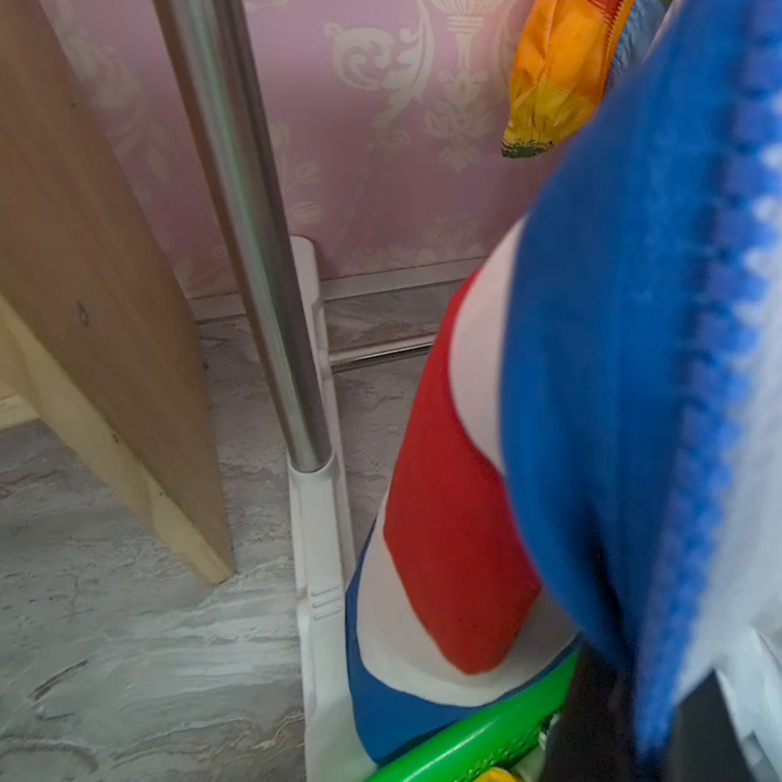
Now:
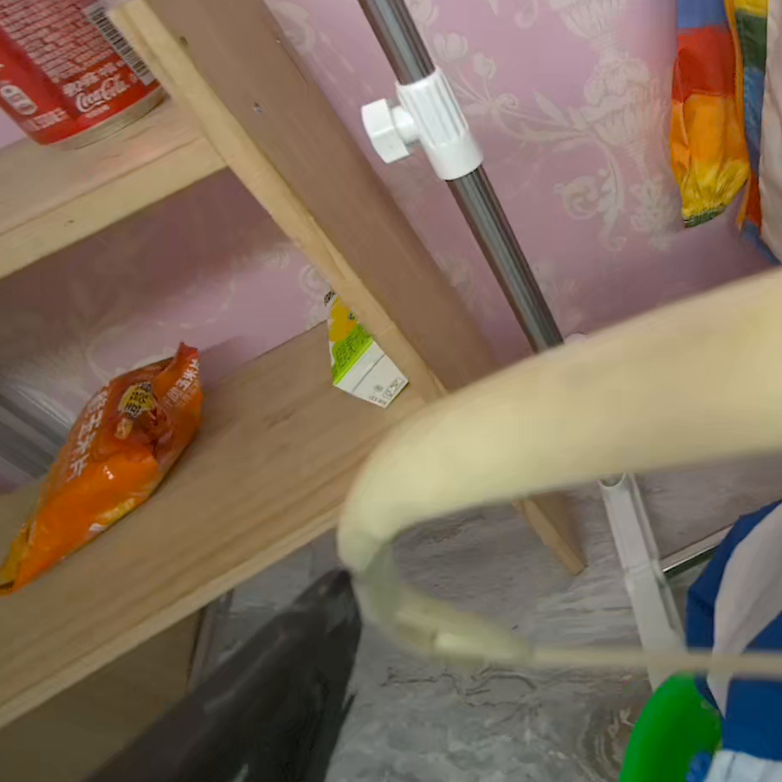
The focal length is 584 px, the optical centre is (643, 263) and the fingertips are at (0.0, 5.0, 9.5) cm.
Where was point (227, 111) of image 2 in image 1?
out of view
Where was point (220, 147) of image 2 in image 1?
out of view
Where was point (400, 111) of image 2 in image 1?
out of view
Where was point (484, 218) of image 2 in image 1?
[199, 16]
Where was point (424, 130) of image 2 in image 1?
out of view
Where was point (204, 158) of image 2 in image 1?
out of view
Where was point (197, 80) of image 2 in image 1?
out of view
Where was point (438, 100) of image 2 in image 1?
out of view
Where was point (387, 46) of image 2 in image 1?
out of view
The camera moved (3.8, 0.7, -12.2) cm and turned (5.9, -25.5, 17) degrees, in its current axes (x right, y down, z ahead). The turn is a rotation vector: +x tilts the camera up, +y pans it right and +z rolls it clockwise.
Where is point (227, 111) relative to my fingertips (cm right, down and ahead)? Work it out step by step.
Match in image 1: out of view, so can't triangulate
Depth ≈ 24.2 cm
Right of the camera ≈ -17.3 cm
Down from the camera ≈ -5.9 cm
From the fingertips = (right, down, depth) - fingertips = (-17.3, -5.9, 24.2) - (0.0, 5.0, 9.5) = (-17.3, -10.9, 14.7) cm
Would the fingertips close on that exact spot? no
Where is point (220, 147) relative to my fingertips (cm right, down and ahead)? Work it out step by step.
Match in image 1: out of view, so can't triangulate
Depth ≈ 24.7 cm
Right of the camera ≈ -17.9 cm
Down from the camera ≈ -4.6 cm
From the fingertips = (right, down, depth) - fingertips = (-17.9, -4.6, 24.7) - (0.0, 5.0, 9.5) = (-17.9, -9.6, 15.2) cm
Would the fingertips close on that exact spot? no
